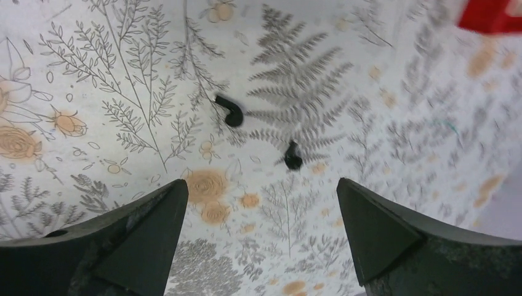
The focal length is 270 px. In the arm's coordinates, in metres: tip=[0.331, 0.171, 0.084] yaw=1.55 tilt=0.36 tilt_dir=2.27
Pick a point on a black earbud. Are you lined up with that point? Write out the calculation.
Black earbud: at (234, 117)
Where the gripper would land: (235, 115)
Error right in the image ≈ -0.001 m
Error up in the image ≈ -0.002 m
Image right, in the arm's axes = (cos(yaw), sin(yaw)) = (cos(1.55), sin(1.55)) = (0.021, 1.000)
Image up, in the arm's axes = (-sin(yaw), cos(yaw)) = (-1.000, 0.021)
Move = error right × image right + error up × image up = -0.001 × (0.021, 1.000) + (-0.002) × (-1.000, 0.021) = (0.002, -0.001) m
Target = tip + move = (0.331, 0.171) + (0.002, -0.001) = (0.333, 0.170) m
Distance to move = √(0.002² + (-0.001)²) = 0.002 m
Lined up (within 0.02 m)? 0.002 < 0.02, so yes
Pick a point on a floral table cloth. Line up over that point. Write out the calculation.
Floral table cloth: at (357, 78)
Where the gripper would land: (235, 115)
Error right in the image ≈ 0.112 m
Error up in the image ≈ 0.014 m
Image right, in the arm's axes = (cos(yaw), sin(yaw)) = (cos(1.55), sin(1.55)) = (0.021, 1.000)
Image up, in the arm's axes = (-sin(yaw), cos(yaw)) = (-1.000, 0.021)
Move = error right × image right + error up × image up = 0.112 × (0.021, 1.000) + 0.014 × (-1.000, 0.021) = (-0.012, 0.112) m
Target = tip + move = (0.331, 0.171) + (-0.012, 0.112) = (0.319, 0.283) m
Distance to move = √((-0.012)² + 0.112²) = 0.113 m
Lined up before the move (within 0.02 m)? 0.113 ≥ 0.02, so no
